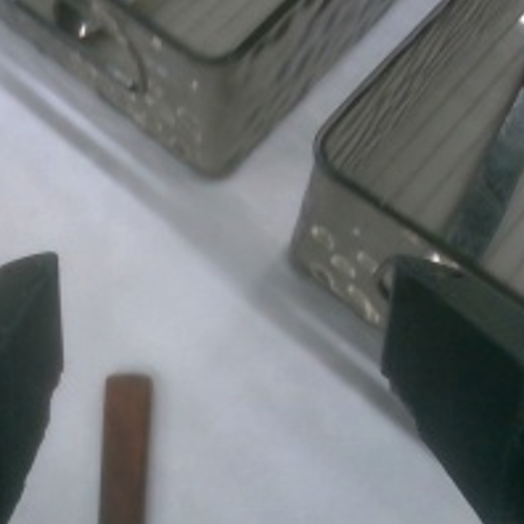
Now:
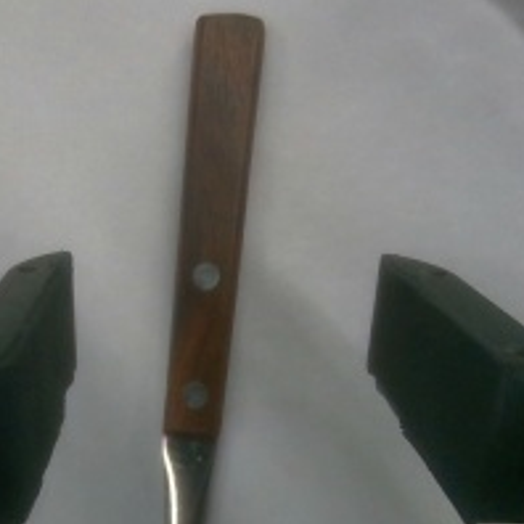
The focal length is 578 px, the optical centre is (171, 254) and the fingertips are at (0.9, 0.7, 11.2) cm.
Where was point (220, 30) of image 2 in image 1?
[119, 390]
